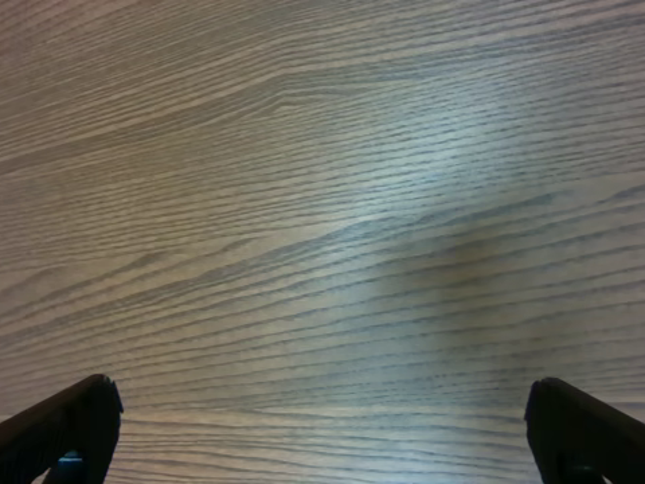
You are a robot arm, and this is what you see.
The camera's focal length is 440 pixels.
<question>Point x=19, y=272 vs point x=167, y=143: how much deeper into the scene is the first? Use a full sentence.</question>
<answer>The camera's distance to point x=19, y=272 is greater than its distance to point x=167, y=143 by 4.8 cm.</answer>
<question>From point x=214, y=124, how far is point x=325, y=200? Use a full sentence.</question>
<answer>Point x=214, y=124 and point x=325, y=200 are 9.5 cm apart.</answer>
<question>Report the depth value at point x=329, y=323. Use a full sentence.</question>
<answer>Point x=329, y=323 appears at a camera distance of 28.7 cm.</answer>
<question>In this picture, how far from the camera is point x=214, y=124? Use a full sentence.</question>
<answer>From the viewpoint of this photo, point x=214, y=124 is 29.8 cm away.</answer>
